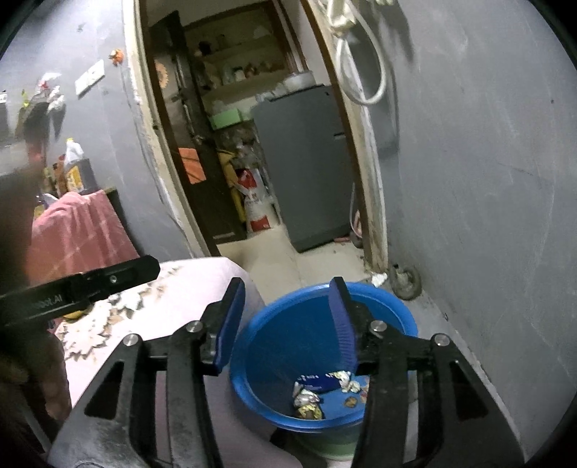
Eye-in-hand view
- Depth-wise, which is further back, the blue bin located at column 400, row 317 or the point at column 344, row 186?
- the point at column 344, row 186
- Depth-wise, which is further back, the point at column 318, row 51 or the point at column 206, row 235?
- the point at column 318, row 51
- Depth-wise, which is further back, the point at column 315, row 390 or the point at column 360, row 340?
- the point at column 315, row 390
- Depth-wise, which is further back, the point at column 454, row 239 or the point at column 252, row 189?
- the point at column 252, row 189
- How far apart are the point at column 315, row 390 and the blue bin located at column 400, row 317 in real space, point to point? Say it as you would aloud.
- eleven inches
